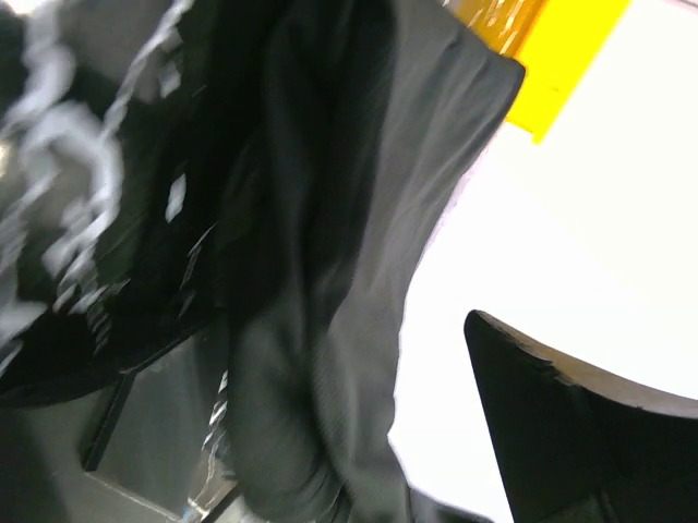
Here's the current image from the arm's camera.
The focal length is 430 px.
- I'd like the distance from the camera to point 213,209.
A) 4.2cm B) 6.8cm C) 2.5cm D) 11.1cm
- D
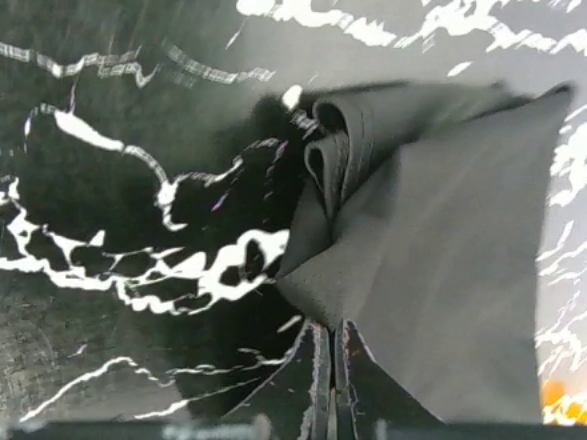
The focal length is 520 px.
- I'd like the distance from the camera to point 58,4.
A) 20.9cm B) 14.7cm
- B
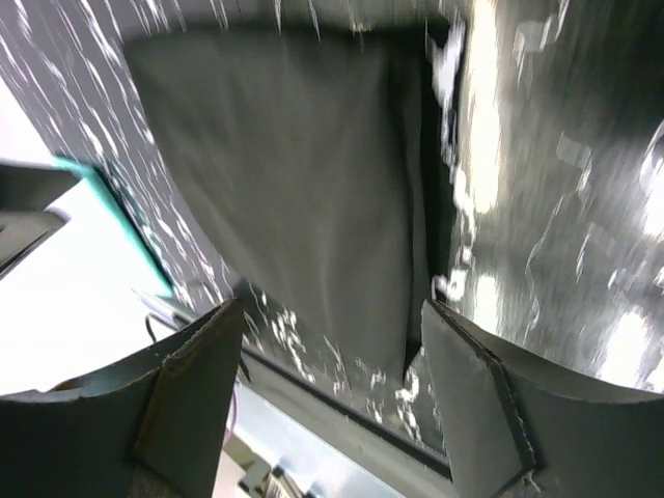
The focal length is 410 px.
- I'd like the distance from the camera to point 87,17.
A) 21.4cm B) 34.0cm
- B
